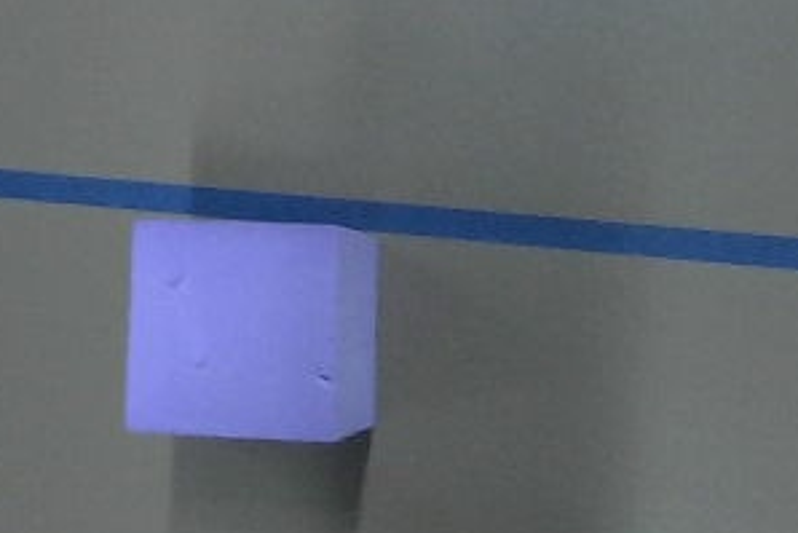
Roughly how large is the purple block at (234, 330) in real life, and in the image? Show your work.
Physical span ~ 8.3 cm
Endpoints: (130, 328), (374, 334)
Apparent span = sqrt((374 - 130)**2 + (334 - 328)**2) = 244 px
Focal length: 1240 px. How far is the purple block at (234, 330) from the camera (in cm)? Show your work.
Distance from the camera = focal length * physical span / apparent span = 1240 * 8.3 / 244 = 42.2 cm
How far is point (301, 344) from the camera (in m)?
0.39
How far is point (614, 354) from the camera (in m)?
0.43
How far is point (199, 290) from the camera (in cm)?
38.9
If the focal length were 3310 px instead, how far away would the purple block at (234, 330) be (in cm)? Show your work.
Distance from the camera = focal length * physical span / apparent span = 3310 * 8.3 / 244 = 112.6 cm
